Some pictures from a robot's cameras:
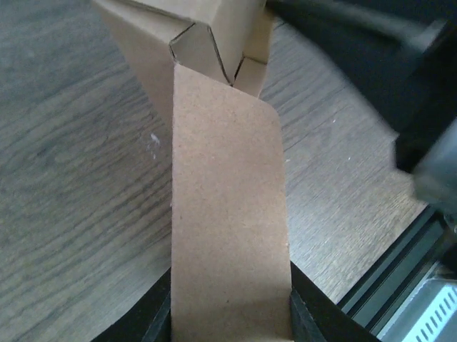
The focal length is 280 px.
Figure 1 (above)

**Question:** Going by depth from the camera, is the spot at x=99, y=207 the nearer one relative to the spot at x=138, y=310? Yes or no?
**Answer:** no

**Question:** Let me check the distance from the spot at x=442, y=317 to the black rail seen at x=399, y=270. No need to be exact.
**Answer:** 9 cm

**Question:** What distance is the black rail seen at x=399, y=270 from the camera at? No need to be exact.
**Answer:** 35 cm

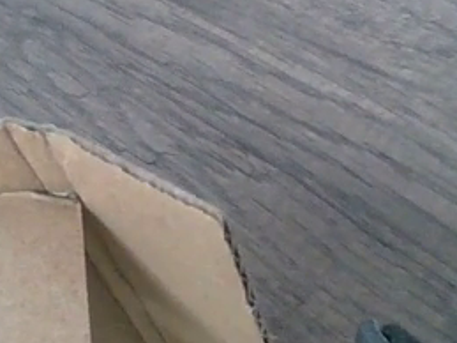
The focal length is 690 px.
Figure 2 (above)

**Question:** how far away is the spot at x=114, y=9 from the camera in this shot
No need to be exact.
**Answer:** 28 cm

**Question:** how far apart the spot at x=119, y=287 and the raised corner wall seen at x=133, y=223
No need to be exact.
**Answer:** 2 cm

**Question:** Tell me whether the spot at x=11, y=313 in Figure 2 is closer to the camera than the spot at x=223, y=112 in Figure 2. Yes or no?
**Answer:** yes

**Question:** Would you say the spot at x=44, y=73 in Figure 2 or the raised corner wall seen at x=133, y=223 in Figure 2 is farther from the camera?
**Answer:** the spot at x=44, y=73 in Figure 2

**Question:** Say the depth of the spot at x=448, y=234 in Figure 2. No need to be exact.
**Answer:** 20 cm

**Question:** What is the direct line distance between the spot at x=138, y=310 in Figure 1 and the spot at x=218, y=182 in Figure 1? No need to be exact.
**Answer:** 3 cm

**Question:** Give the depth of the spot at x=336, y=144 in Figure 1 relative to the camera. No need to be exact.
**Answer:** 34 cm

